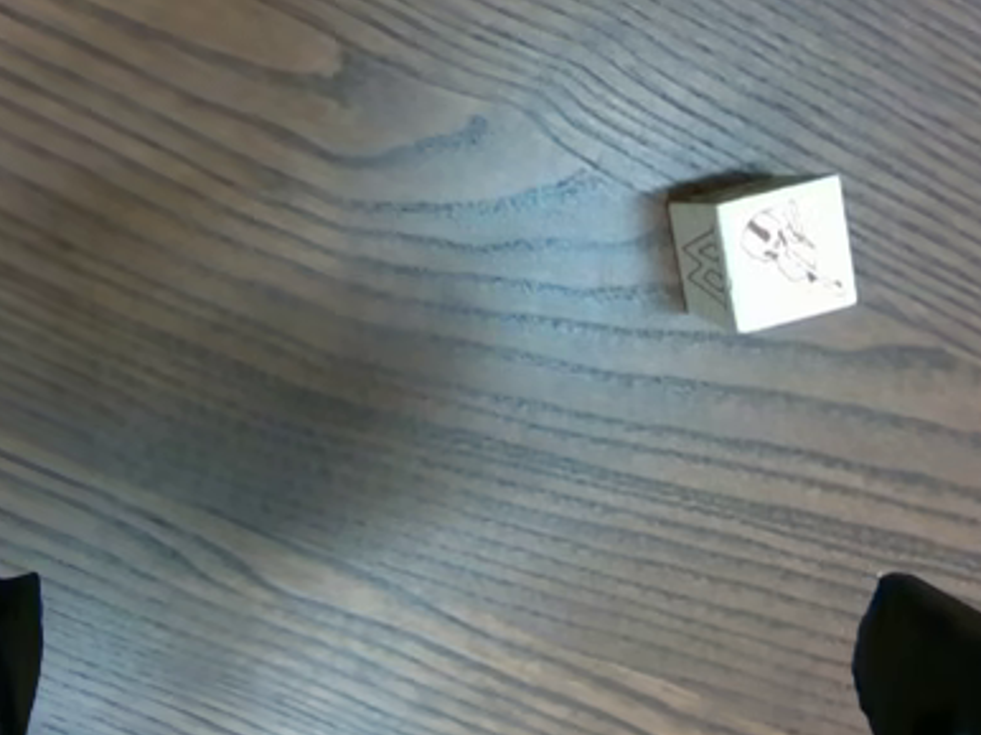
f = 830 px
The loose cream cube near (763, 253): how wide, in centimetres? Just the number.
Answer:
3.9
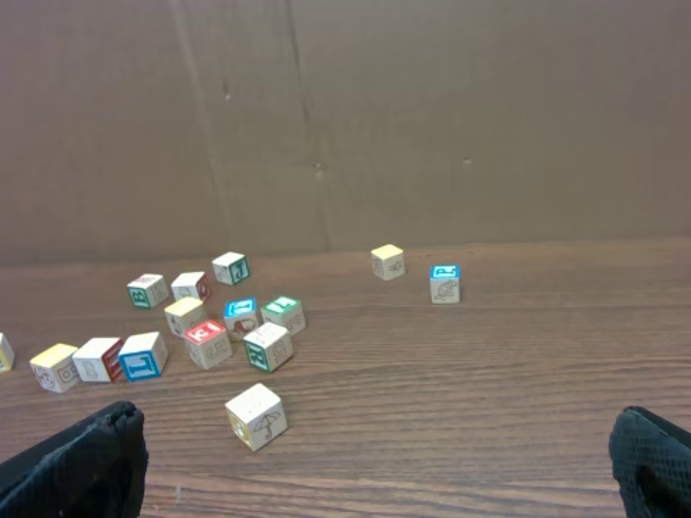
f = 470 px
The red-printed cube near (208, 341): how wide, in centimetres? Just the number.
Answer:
3.9
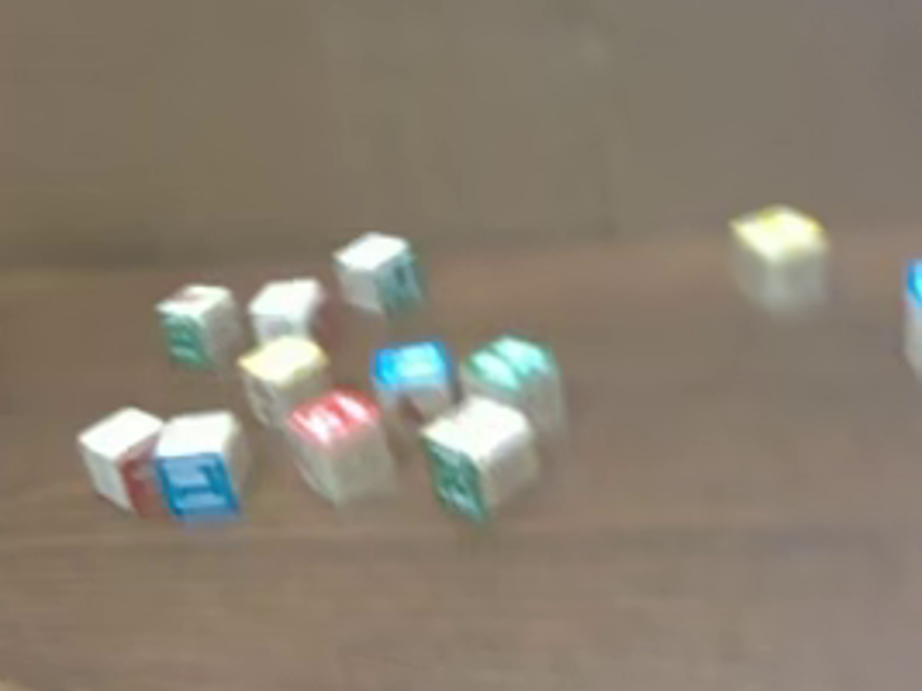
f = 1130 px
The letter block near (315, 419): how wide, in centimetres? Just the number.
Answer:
3.8
